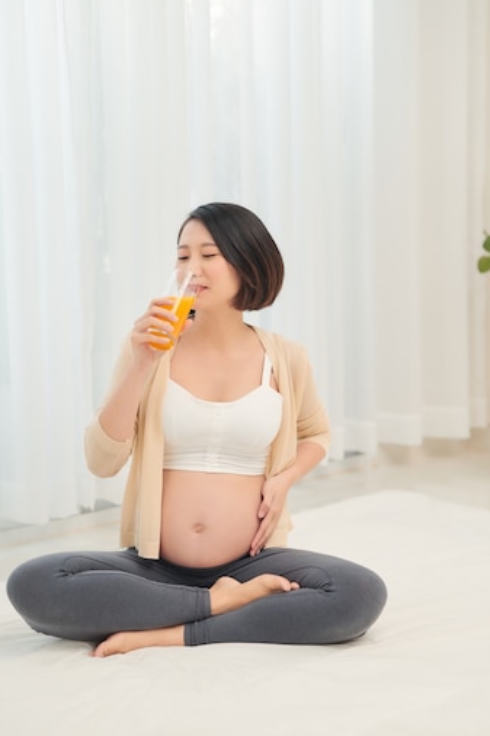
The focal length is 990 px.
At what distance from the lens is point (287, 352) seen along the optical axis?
71.2 inches

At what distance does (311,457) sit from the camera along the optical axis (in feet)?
5.90

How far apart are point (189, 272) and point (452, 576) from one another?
90cm

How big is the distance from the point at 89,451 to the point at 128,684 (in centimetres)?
38

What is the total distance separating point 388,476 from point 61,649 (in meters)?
1.94

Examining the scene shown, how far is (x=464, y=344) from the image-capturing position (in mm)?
3623

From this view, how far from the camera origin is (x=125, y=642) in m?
1.58

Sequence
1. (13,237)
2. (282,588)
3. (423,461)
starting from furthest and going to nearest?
(423,461) > (13,237) > (282,588)

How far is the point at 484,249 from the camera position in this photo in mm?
3400

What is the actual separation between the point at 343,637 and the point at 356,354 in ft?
6.31

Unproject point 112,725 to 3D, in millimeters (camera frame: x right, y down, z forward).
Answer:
(-176, 474, 1320)

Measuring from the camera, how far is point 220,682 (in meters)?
1.45

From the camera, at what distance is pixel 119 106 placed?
2.63 m

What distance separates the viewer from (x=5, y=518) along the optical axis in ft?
8.35

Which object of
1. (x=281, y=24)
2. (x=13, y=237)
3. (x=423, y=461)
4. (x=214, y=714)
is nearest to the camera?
(x=214, y=714)

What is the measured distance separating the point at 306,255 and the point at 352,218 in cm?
36

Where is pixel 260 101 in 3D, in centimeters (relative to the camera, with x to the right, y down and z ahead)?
(5, -84, 311)

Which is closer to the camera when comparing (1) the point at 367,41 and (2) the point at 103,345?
(2) the point at 103,345

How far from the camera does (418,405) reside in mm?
3537

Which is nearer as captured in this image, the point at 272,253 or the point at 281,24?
the point at 272,253

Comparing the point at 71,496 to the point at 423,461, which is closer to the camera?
the point at 71,496

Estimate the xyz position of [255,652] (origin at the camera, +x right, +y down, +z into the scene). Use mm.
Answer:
(16, 448, 1564)

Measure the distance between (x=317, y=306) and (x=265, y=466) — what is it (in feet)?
5.07
